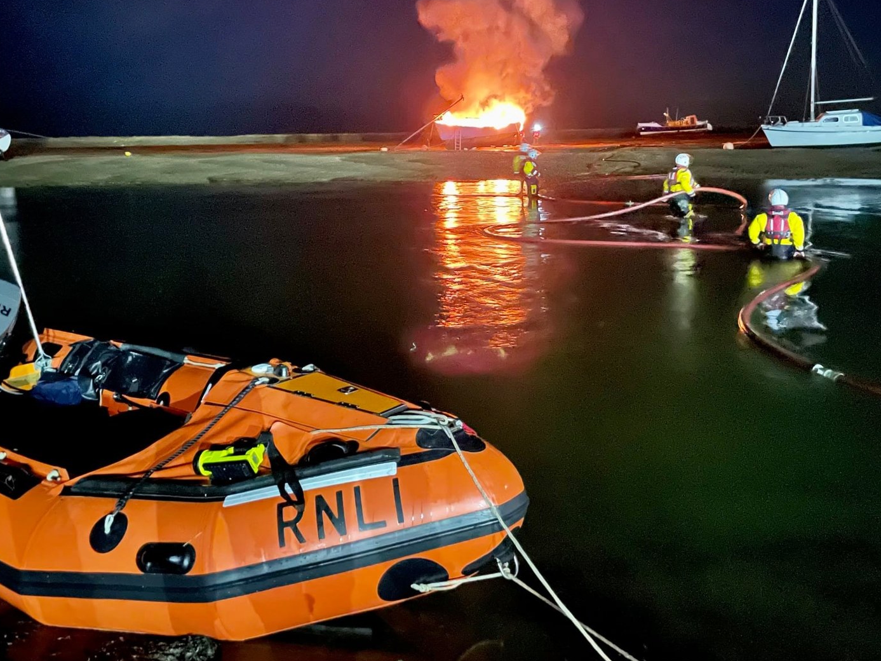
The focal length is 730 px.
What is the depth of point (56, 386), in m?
5.195
